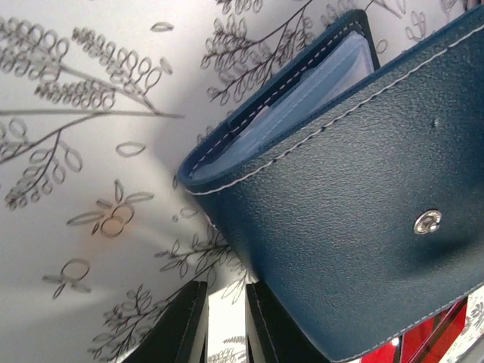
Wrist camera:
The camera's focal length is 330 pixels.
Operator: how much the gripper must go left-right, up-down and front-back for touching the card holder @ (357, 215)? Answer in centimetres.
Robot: 3.4 cm right, 2.6 cm up, 0.4 cm forward
